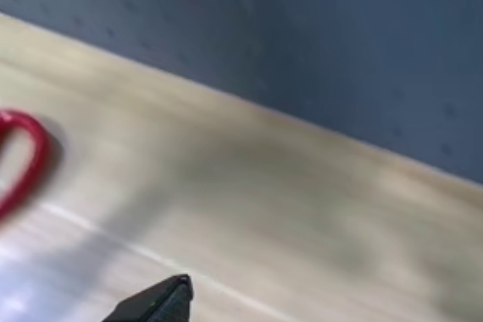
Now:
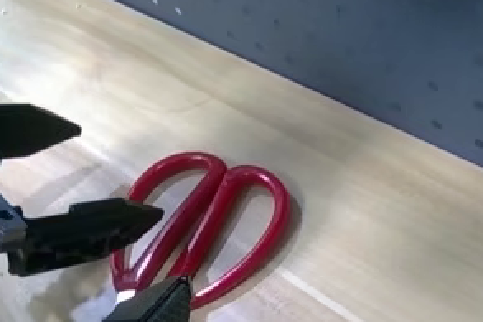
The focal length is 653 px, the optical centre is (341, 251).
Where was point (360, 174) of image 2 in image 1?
[119, 111]
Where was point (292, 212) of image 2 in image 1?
[54, 150]
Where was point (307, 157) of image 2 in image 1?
[68, 100]
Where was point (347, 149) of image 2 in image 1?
[106, 90]
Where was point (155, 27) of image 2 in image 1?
out of view
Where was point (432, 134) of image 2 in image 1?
[183, 69]
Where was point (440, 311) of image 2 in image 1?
[195, 222]
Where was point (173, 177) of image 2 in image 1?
out of view
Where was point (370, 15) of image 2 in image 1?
out of view
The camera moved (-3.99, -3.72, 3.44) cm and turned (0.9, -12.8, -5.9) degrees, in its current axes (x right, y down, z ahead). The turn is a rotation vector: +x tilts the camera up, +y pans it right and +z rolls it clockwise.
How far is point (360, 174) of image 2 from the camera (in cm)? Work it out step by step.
Match in image 1: (119, 111)
Lens distortion: small
With the camera's turn undone = (119, 111) rotated by (-0.9, 12.8, 5.9) degrees = (287, 114)
Disparity in x = 287 - 360 = -73 px
Pixels from centre = 287 - 341 = -54 px
Depth = (focal length × move right - pixels from centre × move ahead) / disparity = (653 × (-3.99) - (-54) × 3.44) / (-73) = (-2605.47 - (-185.76)) / (-73) = -2419.71 / (-73) = 33.1 cm
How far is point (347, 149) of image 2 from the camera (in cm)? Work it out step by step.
Match in image 1: (106, 90)
Lens distortion: small
With the camera's turn undone = (106, 90) rotated by (-0.9, 12.8, 5.9) degrees = (277, 94)
Disparity in x = 277 - 347 = -70 px
Pixels from centre = 277 - 341 = -64 px
Depth = (focal length × move right - pixels from centre × move ahead) / disparity = (653 × (-3.99) - (-64) × 3.44) / (-70) = (-2605.47 - (-220.16)) / (-70) = -2385.31 / (-70) = 34.1 cm
